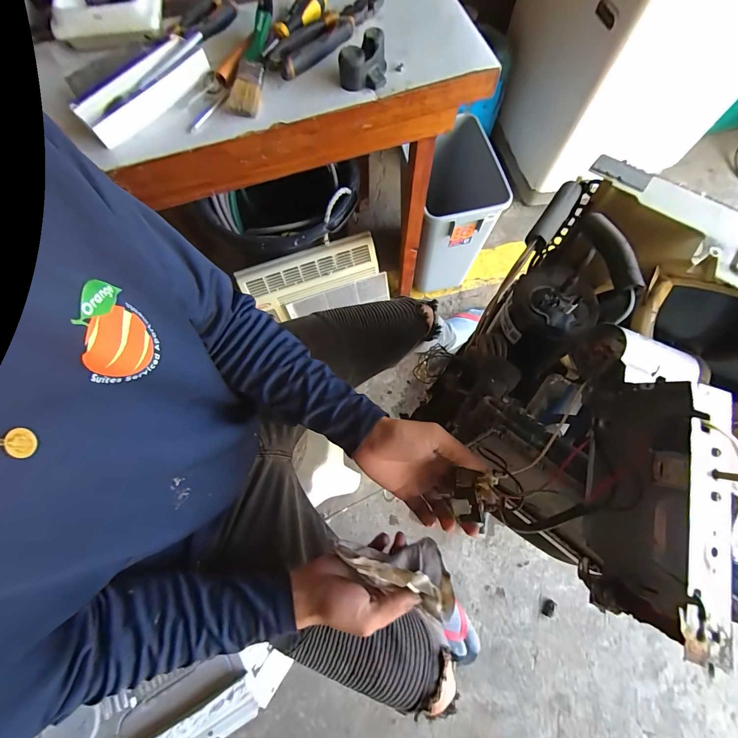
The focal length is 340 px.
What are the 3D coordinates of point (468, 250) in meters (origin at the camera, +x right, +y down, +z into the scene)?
(0.290, -0.346, 0.985)

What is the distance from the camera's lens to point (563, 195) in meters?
0.408

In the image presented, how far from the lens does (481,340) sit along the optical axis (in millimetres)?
501

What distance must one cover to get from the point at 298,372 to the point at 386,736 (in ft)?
3.343

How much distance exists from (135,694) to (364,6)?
4.200ft

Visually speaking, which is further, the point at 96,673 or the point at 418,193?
the point at 418,193

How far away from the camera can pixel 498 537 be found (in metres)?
0.972

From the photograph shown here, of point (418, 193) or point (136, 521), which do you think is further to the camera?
point (418, 193)

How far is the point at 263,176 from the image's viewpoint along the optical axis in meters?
0.562

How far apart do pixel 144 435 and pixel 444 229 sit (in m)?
0.813

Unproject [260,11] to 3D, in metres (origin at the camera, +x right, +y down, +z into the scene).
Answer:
(-0.154, -0.509, 0.482)

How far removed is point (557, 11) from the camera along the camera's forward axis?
933 mm

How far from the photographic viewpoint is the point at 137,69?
47.6 centimetres

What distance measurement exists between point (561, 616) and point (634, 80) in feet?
4.947

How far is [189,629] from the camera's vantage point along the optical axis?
0.358 meters

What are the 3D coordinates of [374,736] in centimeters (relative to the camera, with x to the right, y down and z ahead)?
(1.3, 91.4, 84.4)

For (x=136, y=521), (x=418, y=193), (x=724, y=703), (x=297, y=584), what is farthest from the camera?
(x=724, y=703)

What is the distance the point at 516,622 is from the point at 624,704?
0.975 ft

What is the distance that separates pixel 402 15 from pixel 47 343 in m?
0.696

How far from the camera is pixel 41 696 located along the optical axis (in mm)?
275

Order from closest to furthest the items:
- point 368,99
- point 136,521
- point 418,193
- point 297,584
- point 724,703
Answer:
point 136,521, point 297,584, point 368,99, point 418,193, point 724,703

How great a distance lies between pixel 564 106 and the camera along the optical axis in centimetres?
110.1

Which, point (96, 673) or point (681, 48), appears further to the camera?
point (681, 48)
